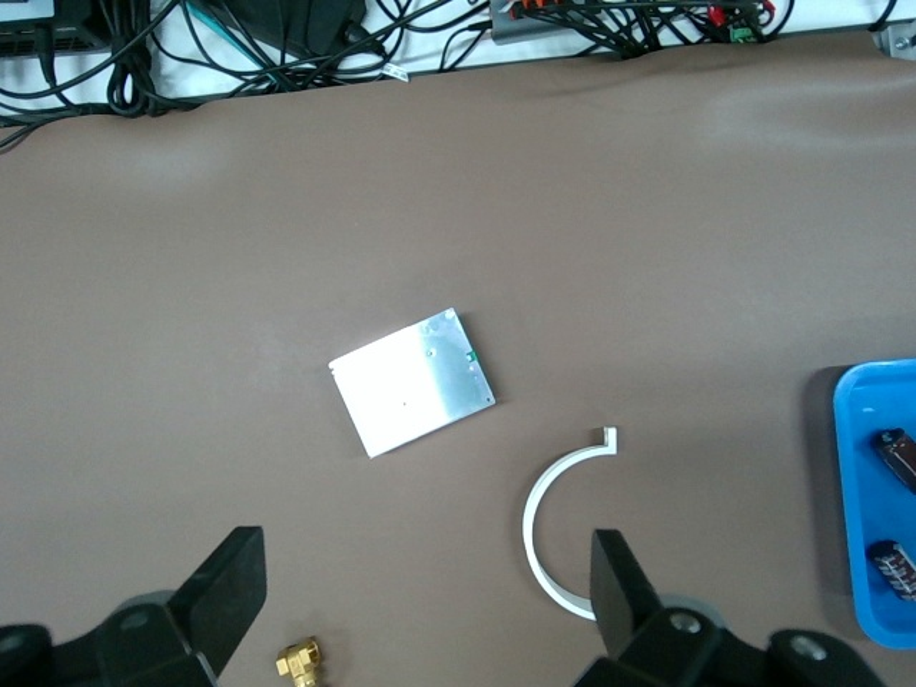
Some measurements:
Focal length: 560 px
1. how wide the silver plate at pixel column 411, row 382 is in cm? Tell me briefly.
The silver plate at pixel column 411, row 382: about 12.9 cm.
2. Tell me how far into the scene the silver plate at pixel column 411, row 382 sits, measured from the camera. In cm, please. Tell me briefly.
52.1 cm, roughly.
